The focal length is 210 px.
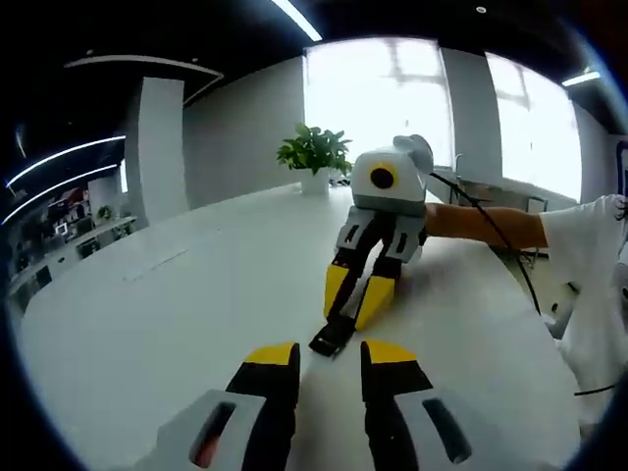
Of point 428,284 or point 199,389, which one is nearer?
point 199,389

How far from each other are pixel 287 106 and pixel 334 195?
6.981 ft

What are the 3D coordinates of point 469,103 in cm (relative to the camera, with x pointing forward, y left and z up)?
(148.1, -166.9, 163.7)

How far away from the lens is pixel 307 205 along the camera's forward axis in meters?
0.679

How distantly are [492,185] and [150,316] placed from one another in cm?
276.9

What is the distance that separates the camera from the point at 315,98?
2135 millimetres

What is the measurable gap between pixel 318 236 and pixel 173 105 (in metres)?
3.394

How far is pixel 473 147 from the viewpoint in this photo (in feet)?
5.541

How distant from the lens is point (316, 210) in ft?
1.994

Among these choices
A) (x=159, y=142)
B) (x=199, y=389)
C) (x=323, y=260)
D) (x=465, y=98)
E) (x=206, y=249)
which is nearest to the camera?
(x=199, y=389)

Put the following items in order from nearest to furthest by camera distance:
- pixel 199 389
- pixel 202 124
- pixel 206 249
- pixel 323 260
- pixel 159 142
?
pixel 199 389, pixel 323 260, pixel 206 249, pixel 159 142, pixel 202 124

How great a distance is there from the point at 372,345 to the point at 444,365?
0.068 metres

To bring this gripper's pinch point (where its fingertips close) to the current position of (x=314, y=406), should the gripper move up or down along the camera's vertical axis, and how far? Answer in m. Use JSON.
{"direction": "down", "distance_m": 0.043}

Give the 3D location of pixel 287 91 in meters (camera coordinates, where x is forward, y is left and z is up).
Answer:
(2.121, 0.464, 2.022)

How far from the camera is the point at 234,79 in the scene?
221.1cm

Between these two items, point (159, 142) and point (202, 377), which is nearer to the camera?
point (202, 377)

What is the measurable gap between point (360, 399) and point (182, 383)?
12.5cm

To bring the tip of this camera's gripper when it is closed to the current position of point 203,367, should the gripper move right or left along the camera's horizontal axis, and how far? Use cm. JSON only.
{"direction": "left", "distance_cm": 8.8}

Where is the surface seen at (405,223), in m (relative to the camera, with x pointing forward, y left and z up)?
(0.202, -0.085, 0.025)

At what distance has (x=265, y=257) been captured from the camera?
310 mm

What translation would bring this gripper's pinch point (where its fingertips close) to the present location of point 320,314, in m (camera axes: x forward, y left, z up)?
(0.059, 0.000, -0.010)

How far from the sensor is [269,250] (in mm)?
334

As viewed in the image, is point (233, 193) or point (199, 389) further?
point (233, 193)

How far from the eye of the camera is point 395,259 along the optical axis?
177 mm

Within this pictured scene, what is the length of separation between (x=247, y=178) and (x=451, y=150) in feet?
8.928

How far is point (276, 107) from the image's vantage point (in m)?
2.243

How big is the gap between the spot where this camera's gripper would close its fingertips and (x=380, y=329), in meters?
0.063
